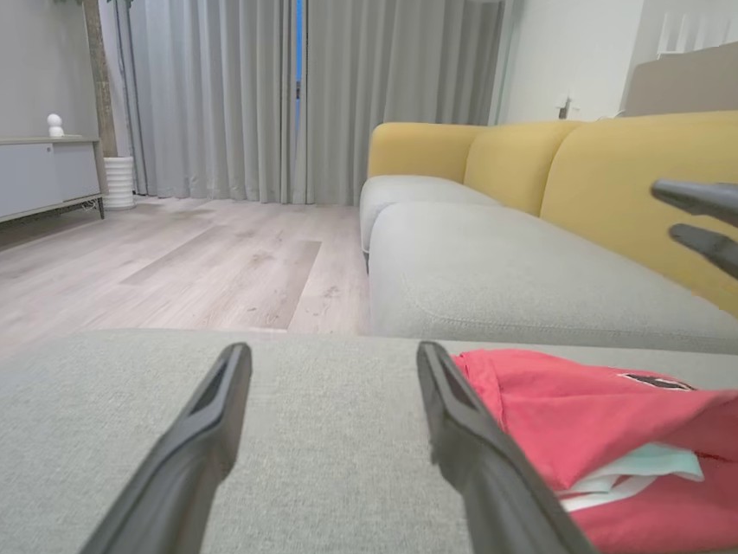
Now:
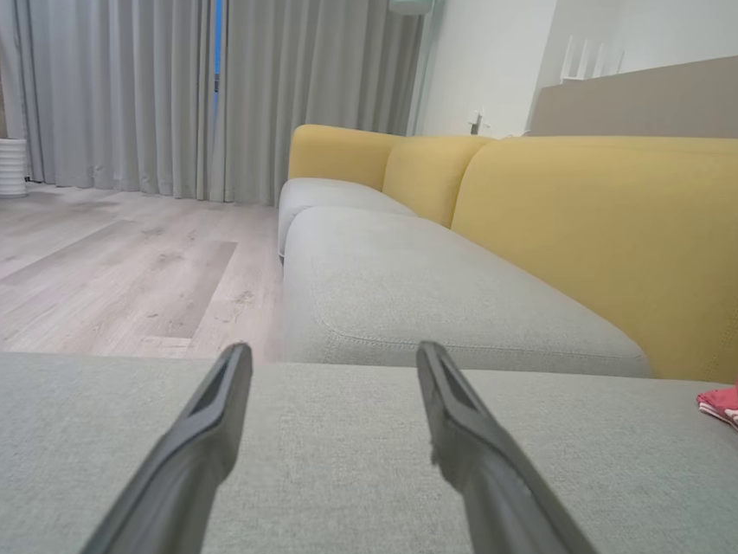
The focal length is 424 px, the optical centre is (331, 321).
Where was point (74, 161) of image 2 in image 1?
[173, 174]
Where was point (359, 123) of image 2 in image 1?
[438, 118]
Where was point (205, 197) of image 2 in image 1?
[289, 201]
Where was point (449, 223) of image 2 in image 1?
[537, 212]
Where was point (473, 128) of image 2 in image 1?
[561, 112]
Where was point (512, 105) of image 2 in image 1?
[604, 85]
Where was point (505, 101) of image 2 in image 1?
[597, 82]
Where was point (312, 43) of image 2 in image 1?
[390, 42]
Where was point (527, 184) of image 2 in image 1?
[622, 167]
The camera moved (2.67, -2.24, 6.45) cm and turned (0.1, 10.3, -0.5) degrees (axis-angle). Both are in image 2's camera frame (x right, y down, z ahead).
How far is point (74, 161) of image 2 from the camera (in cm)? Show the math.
In image 1: (173, 174)
Lens distortion: small
Corrected for the turn = (173, 174) rotated by (-0.1, -10.3, 0.5) degrees = (80, 160)
Parallax in x = 80 - 74 = 6 px, too small to triangulate
Depth ≈ 319.3 cm
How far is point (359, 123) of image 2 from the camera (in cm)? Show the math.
In image 1: (438, 118)
Lens distortion: small
Corrected for the turn = (438, 118) rotated by (-0.1, -10.3, 0.5) degrees = (361, 125)
Parallax in x = 361 - 359 = 2 px, too small to triangulate
Depth ≈ 331.9 cm
